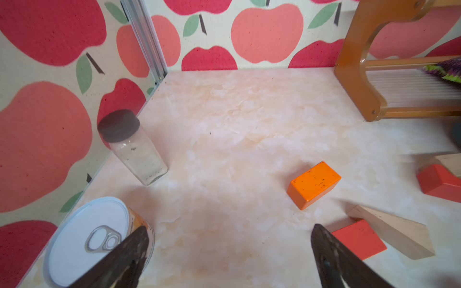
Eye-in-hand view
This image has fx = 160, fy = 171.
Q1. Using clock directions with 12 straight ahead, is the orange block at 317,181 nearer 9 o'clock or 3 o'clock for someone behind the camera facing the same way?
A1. 3 o'clock.

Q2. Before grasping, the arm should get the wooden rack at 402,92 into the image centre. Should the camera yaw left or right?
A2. Right.

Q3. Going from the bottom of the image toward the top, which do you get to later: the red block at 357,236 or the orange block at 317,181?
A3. The orange block.

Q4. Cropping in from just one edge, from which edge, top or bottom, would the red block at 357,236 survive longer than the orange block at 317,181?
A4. Top.

